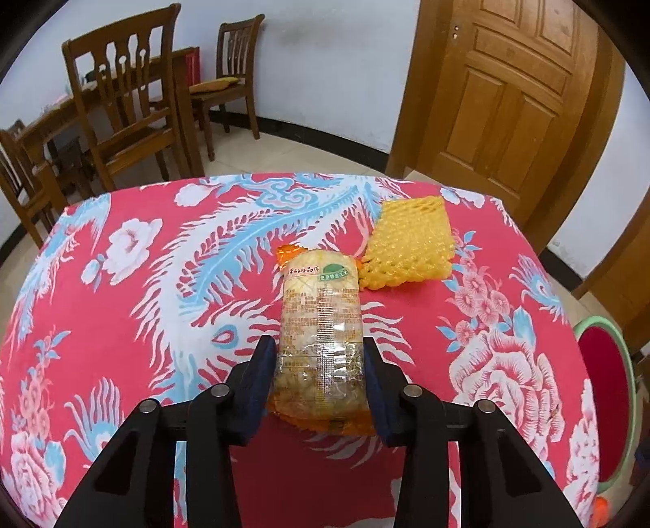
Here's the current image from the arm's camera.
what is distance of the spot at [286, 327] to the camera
12.0 cm or so.

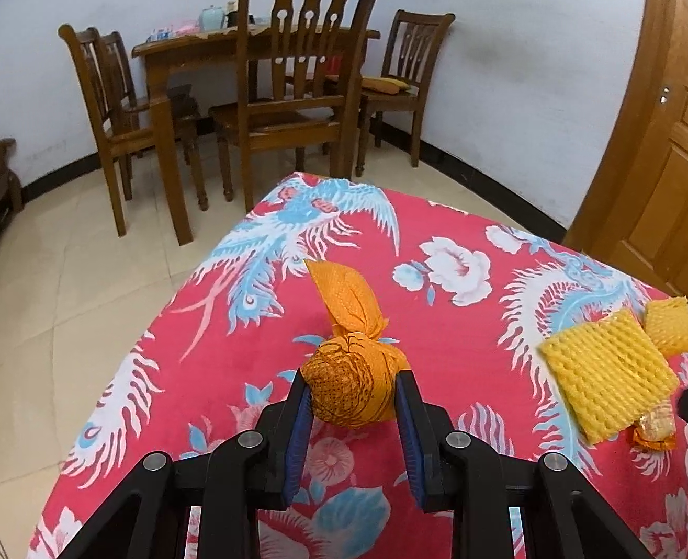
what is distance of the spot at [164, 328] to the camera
17.3 cm or so.

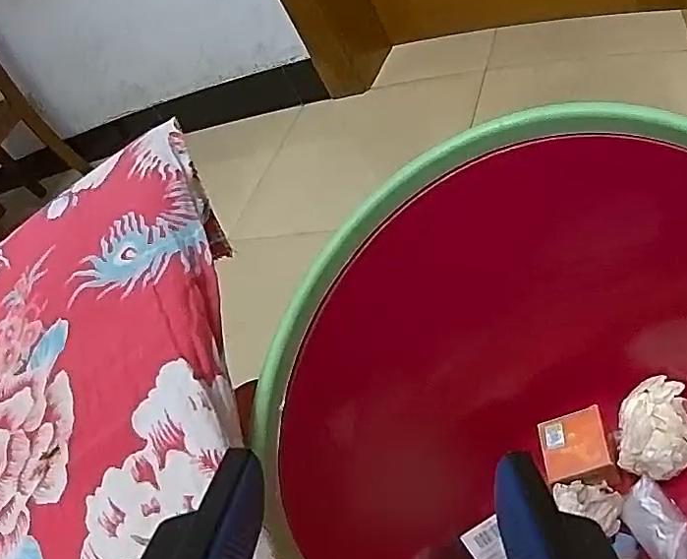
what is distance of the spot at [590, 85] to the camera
113.3 cm or so.

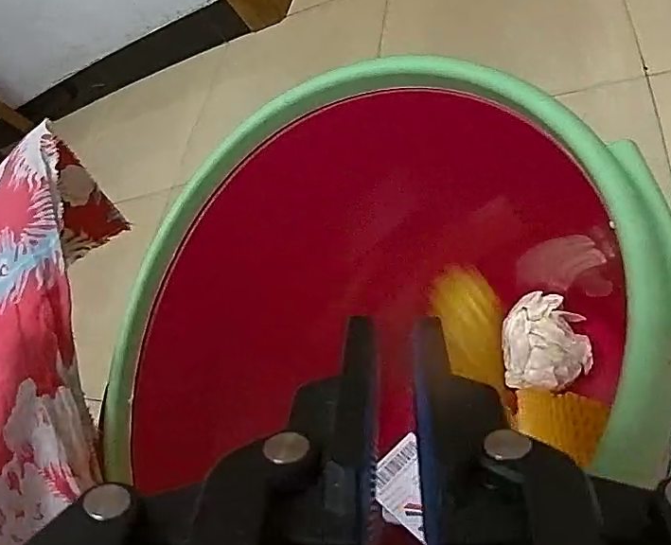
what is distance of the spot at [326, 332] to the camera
35.9 cm or so.

